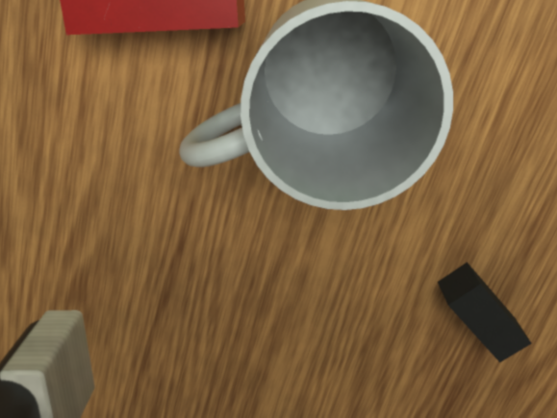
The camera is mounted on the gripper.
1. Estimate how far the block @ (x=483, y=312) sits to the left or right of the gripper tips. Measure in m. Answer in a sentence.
Laterally, the block @ (x=483, y=312) lies away from the gripper tips by 0.10 m to the right.
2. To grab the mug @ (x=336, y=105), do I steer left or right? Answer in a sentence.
The lateral correction needed for the mug @ (x=336, y=105) is to the right.
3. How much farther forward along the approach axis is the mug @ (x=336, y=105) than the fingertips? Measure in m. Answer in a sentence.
Depth-wise, along the approach, the mug @ (x=336, y=105) lies in front of the fingers by 0.18 m.
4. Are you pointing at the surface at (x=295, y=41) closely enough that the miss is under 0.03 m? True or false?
false
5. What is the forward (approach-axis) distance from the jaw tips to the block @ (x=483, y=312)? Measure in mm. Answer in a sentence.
In the pointing direction, the distance still to close between the jaws and the block @ (x=483, y=312) is 160 mm.
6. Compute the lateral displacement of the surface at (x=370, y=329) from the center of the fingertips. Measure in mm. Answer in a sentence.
Measured sideways from the fingers, the position of the surface at (x=370, y=329) is 45 mm to the right.
